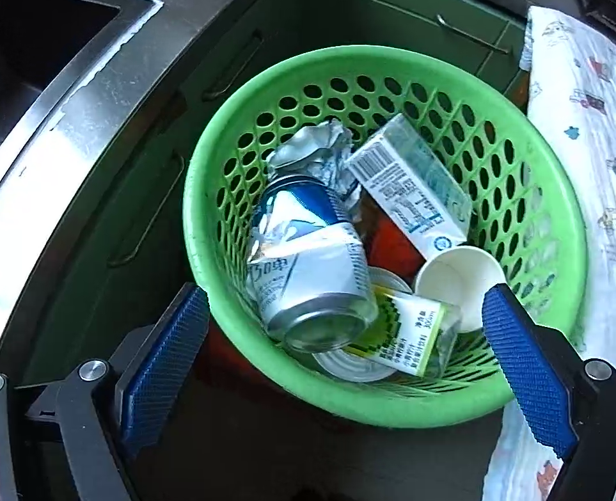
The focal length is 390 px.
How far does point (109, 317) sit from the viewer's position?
0.35 meters

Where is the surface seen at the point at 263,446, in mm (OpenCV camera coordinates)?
(-110, 461, 838)

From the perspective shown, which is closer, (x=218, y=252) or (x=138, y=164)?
(x=218, y=252)

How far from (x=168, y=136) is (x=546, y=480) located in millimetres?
417

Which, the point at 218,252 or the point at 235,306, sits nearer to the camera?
the point at 235,306

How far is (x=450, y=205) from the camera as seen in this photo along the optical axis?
29.3 centimetres

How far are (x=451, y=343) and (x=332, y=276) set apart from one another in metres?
0.10

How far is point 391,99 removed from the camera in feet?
1.01

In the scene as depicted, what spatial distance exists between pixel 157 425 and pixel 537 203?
0.30m

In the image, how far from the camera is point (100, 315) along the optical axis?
1.079 feet

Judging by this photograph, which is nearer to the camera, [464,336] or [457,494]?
[464,336]

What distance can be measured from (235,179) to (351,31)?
0.45 metres

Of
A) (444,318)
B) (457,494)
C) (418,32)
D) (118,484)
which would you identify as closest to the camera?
(118,484)

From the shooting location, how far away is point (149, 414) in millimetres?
77

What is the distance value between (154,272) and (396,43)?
1.650 feet

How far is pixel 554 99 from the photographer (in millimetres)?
329

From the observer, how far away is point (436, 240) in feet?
0.98

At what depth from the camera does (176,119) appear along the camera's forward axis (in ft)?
1.12

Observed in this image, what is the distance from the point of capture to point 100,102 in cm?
26.0

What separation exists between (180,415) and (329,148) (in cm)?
78.4

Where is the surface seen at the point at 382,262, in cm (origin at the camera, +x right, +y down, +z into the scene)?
(6.3, 1.1, 33.4)

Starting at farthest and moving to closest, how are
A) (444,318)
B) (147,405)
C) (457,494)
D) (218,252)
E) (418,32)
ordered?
1. (457,494)
2. (418,32)
3. (444,318)
4. (218,252)
5. (147,405)

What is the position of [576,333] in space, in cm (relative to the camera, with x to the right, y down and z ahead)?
(19.0, 6.9, 23.4)
